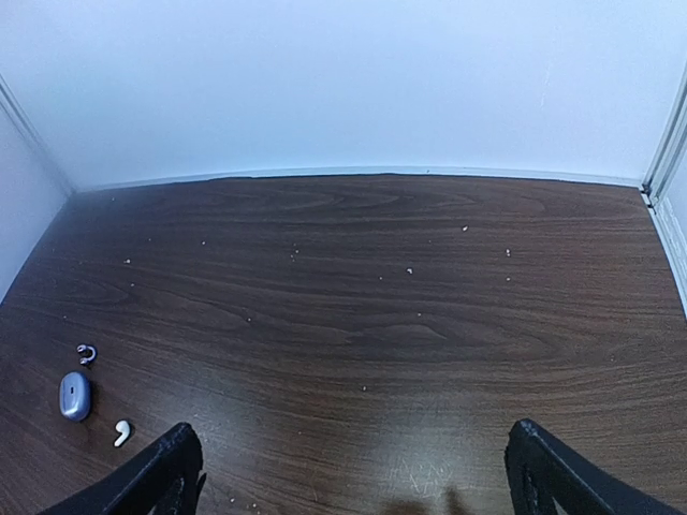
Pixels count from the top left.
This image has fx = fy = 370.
the white earbud at (123,431) side-to-side offset from the gripper axis: Left: 9.7 inches
the purple case at (74,395) side-to-side offset from the gripper axis: Left: 12.8 inches
gripper advance needed to reach the white earbud at (123,431): 5.7 inches
the purple case at (74,395) distance along gripper axis: 6.5 inches
